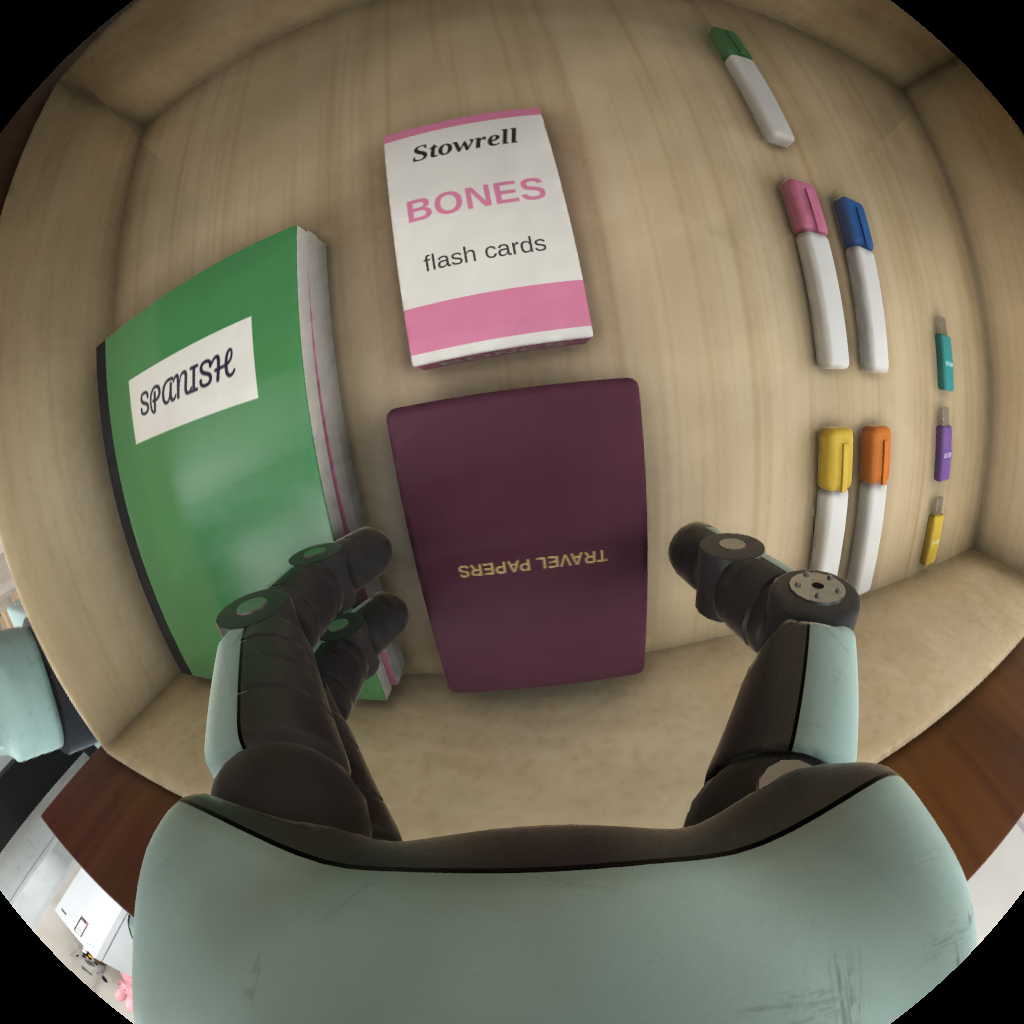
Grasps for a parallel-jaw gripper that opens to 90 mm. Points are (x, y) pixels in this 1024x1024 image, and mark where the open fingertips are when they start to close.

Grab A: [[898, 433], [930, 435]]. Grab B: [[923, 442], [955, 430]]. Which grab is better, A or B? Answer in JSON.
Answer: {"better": "B", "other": "misses"}

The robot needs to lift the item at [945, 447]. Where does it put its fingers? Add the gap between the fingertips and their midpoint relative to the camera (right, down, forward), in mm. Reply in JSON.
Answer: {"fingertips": [[922, 462], [955, 451]], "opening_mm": 65, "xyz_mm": [334, -43, 161]}

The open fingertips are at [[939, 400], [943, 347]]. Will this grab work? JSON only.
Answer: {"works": false, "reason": "finger_hits_object"}

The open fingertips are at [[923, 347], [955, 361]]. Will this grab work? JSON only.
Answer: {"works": true}

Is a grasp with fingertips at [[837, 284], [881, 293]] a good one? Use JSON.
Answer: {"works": true}

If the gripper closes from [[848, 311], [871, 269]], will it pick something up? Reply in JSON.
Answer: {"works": false, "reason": "slips"}

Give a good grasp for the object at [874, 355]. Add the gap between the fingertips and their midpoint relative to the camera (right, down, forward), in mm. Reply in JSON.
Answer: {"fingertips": [[832, 272], [885, 298]], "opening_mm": 55, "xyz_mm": [213, -138, 135]}

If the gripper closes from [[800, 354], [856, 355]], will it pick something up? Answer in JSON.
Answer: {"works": false, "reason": "off_balance"}

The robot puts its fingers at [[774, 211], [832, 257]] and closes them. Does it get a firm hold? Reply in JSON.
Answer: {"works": true}

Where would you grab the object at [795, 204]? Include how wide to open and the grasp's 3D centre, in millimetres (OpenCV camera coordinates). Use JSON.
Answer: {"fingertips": [[779, 248], [837, 257]], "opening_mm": 50, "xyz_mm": [168, -146, 133]}

